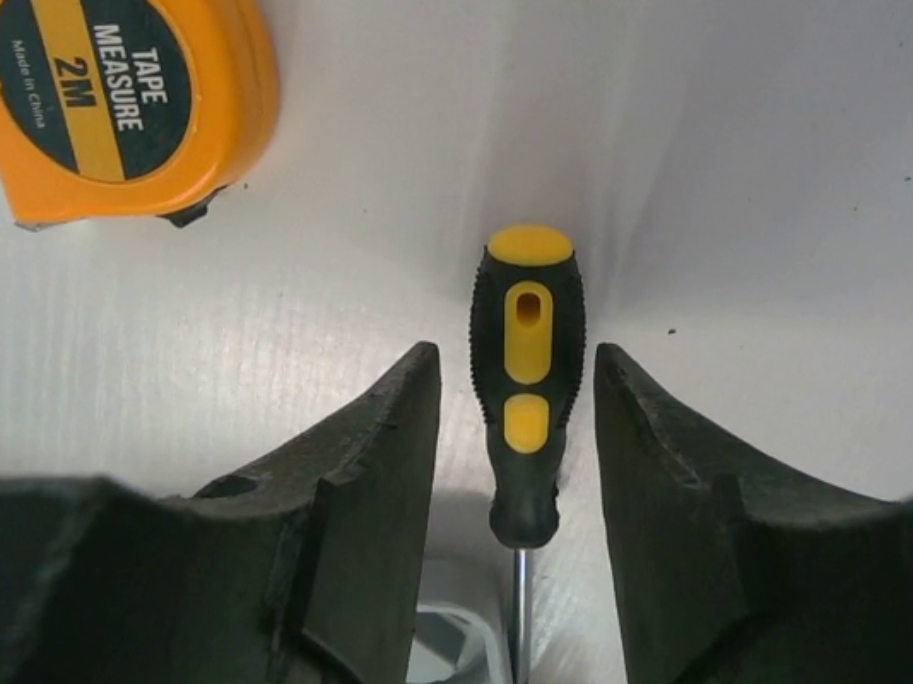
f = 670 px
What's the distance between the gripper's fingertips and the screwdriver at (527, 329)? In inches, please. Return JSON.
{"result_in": 0.6}
